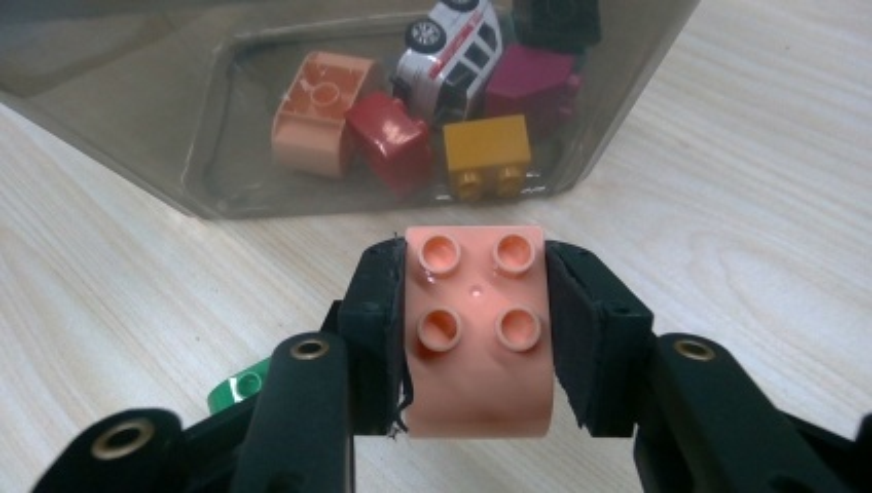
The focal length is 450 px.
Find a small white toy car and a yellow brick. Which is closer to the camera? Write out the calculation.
Small white toy car: at (453, 54), depth ≈ 11.4 cm
Yellow brick: at (486, 142), depth ≈ 15.4 cm
Depths: 11.4 < 15.4
Answer: small white toy car
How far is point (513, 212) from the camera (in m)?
0.198
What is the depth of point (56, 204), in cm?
21.9
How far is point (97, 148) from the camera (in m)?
0.148
